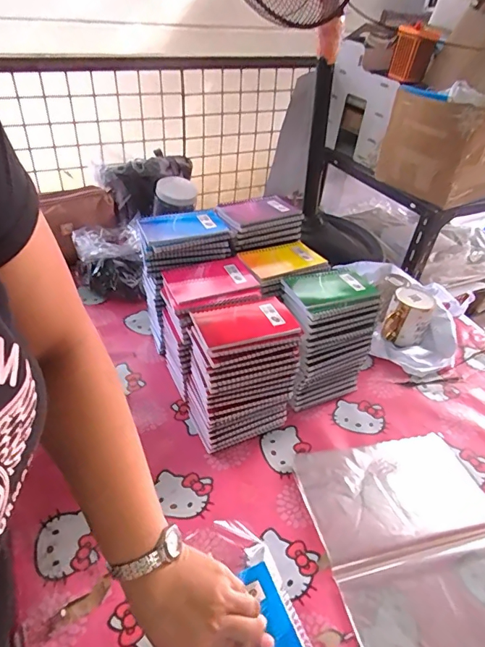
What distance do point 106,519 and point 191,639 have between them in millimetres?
126

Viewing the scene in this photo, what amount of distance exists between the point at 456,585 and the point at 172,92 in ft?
3.681

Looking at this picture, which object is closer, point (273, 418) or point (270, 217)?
point (273, 418)

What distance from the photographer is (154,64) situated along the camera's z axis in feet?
3.368

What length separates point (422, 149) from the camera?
3.115ft

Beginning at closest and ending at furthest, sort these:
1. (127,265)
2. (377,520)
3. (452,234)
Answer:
(377,520), (127,265), (452,234)

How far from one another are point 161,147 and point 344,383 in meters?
0.784

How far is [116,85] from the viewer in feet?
3.324

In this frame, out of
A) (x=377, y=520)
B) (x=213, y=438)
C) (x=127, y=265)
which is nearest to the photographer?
(x=377, y=520)

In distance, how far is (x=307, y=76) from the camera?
1142 millimetres

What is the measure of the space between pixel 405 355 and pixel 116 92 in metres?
0.873

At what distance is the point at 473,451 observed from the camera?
67.5cm

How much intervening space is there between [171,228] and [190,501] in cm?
42.2

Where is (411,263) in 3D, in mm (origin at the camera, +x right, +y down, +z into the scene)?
(428, -151, 1103)

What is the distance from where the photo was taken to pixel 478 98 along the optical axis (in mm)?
892

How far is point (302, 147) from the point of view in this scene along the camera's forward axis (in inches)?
48.80

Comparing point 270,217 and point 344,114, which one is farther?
point 344,114

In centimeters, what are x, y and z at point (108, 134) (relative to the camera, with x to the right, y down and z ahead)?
(-32.6, -46.0, 105.8)

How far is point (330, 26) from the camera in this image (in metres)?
0.787

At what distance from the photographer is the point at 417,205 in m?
1.004

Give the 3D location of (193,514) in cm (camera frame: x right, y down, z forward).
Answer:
(-6.4, 25.0, 56.9)

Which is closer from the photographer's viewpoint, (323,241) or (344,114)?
(323,241)

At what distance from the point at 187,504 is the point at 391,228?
43.93 inches
